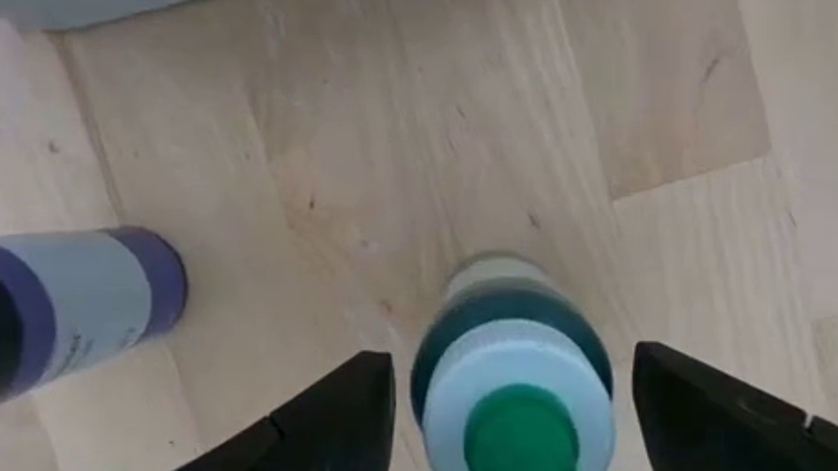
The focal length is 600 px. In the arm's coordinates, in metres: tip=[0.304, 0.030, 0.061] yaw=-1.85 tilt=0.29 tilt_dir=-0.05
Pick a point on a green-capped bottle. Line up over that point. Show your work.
Green-capped bottle: at (516, 411)
Going straight down, the gripper lands at: (517, 363)
Error right in the image: about -0.001 m
Error up in the image: about 0.003 m
Image right, in the arm's axes = (cos(yaw), sin(yaw)) = (cos(-1.85), sin(-1.85)) = (-0.276, -0.961)
Image up, in the arm's axes = (-sin(yaw), cos(yaw)) = (0.961, -0.276)
Move = error right * image right + error up * image up = -0.001 * (-0.276, -0.961) + 0.003 * (0.961, -0.276) = (0.003, 0.000) m
Target = tip + move = (0.304, 0.030) + (0.003, 0.000) = (0.307, 0.030) m
Length of the move = sqrt(0.003^2 + 0.000^2) = 0.003 m
Lined up before the move (within 0.02 m)? 0.003 < 0.02, so yes
